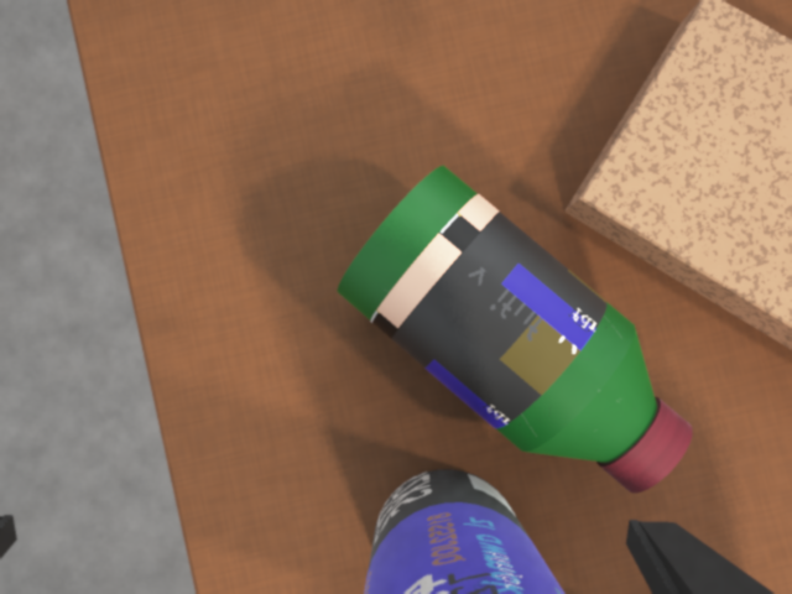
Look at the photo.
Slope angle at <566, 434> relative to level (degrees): 47 deg
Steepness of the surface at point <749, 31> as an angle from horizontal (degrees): 0 deg
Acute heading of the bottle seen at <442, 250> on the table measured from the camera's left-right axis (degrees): 41 deg
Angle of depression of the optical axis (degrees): 86 deg
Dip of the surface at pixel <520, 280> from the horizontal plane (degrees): 23 deg
